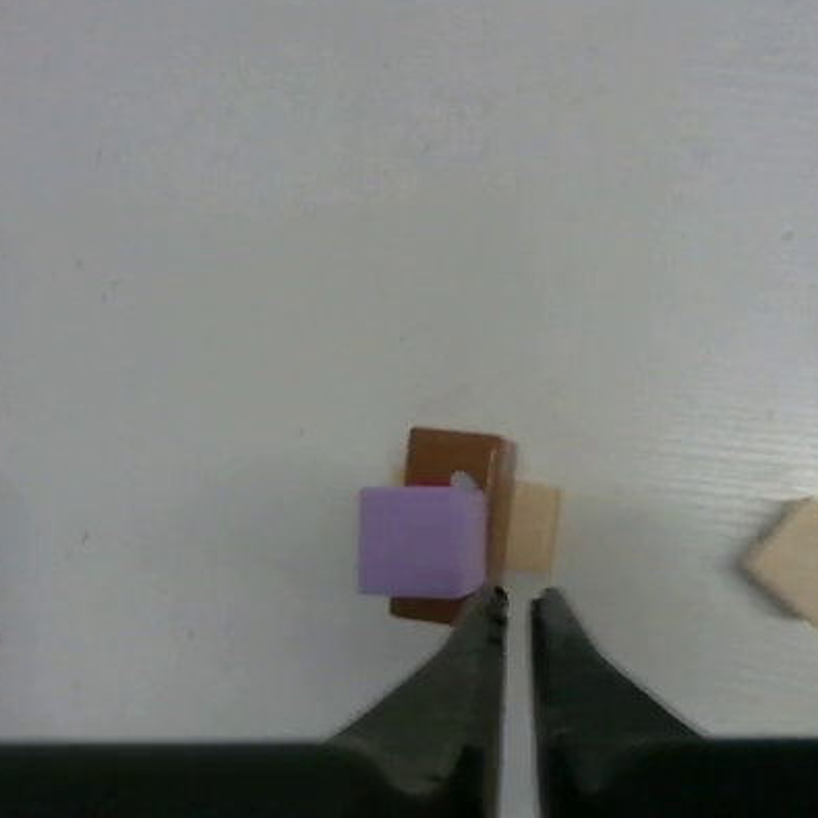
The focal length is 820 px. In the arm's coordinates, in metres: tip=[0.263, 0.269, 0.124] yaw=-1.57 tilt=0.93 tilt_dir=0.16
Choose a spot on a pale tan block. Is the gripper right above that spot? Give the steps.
Pale tan block: pixel (812, 562)
Going straight down, the gripper lands at: (600, 571)
Error right in the image ≈ 0.068 m
Error up in the image ≈ 0.004 m
Image right, in the arm's axes = (cos(yaw), sin(yaw)) = (cos(-1.57), sin(-1.57)) = (0.001, -1.000)
Image up, in the arm's axes = (-sin(yaw), cos(yaw)) = (1.000, 0.001)
Move = error right × image right + error up × image up = 0.068 × (0.001, -1.000) + 0.004 × (1.000, 0.001) = (0.004, -0.068) m
Target = tip + move = (0.263, 0.269) + (0.004, -0.068) = (0.267, 0.201) m
Distance to move = √(0.004² + (-0.068)²) = 0.068 m
Lined up (within 0.02 m)? 0.068 ≥ 0.02, so no
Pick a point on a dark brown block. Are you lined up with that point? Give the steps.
Dark brown block: pixel (440, 450)
Going straight down, the gripper lands at: (600, 571)
Error right in the image ≈ -0.044 m
Error up in the image ≈ 0.039 m
Image right, in the arm's axes = (cos(yaw), sin(yaw)) = (cos(-1.57), sin(-1.57)) = (0.001, -1.000)
Image up, in the arm's axes = (-sin(yaw), cos(yaw)) = (1.000, 0.001)
Move = error right × image right + error up × image up = -0.044 × (0.001, -1.000) + 0.039 × (1.000, 0.001) = (0.039, 0.044) m
Target = tip + move = (0.263, 0.269) + (0.039, 0.044) = (0.302, 0.313) m
Distance to move = √(0.039² + 0.044²) = 0.059 m
Lined up (within 0.02 m)? 0.059 ≥ 0.02, so no
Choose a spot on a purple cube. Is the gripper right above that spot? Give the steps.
Purple cube: pixel (421, 533)
Going straight down, the gripper lands at: (600, 571)
Error right in the image ≈ -0.041 m
Error up in the image ≈ 0.013 m
Image right, in the arm's axes = (cos(yaw), sin(yaw)) = (cos(-1.57), sin(-1.57)) = (0.001, -1.000)
Image up, in the arm's axes = (-sin(yaw), cos(yaw)) = (1.000, 0.001)
Move = error right × image right + error up × image up = -0.041 × (0.001, -1.000) + 0.013 × (1.000, 0.001) = (0.013, 0.041) m
Target = tip + move = (0.263, 0.269) + (0.013, 0.041) = (0.276, 0.310) m
Distance to move = √(0.013² + 0.041²) = 0.043 m
Lined up (within 0.02 m)? 0.043 ≥ 0.02, so no
